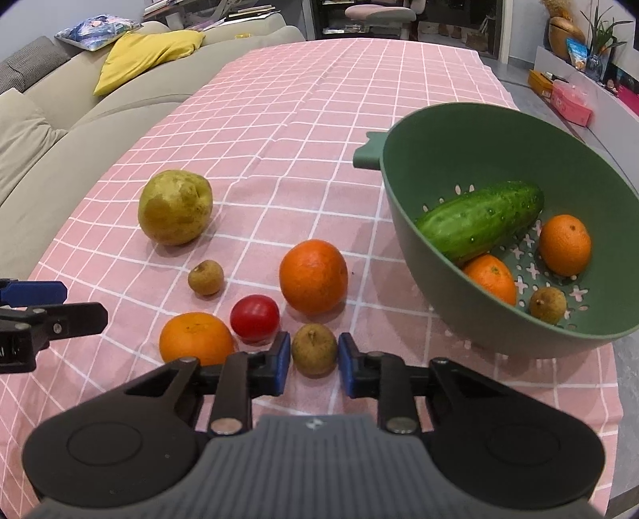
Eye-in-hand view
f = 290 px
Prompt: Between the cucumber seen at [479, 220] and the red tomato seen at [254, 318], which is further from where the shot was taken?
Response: red tomato

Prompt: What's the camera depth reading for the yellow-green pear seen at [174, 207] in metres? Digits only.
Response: 0.216

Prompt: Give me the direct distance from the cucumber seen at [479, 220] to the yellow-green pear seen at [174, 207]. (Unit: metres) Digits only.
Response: 0.215

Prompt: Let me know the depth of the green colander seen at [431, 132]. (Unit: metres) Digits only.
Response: 0.198

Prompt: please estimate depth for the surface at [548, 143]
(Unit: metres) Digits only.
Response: 0.180

